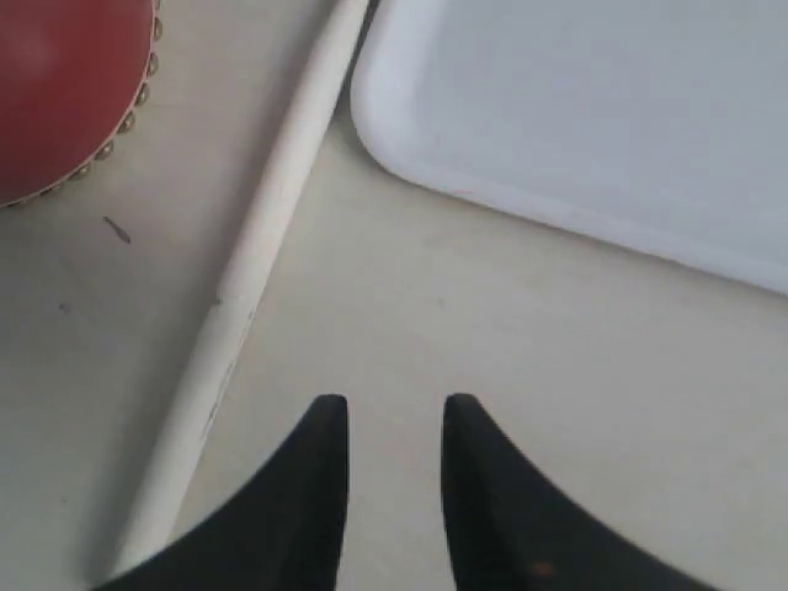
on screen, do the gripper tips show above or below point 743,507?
above
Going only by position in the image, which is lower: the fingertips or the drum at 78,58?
the fingertips
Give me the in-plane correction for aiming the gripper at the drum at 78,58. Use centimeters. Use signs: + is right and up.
(-9.0, +6.9)
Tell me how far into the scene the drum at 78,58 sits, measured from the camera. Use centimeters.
17.5
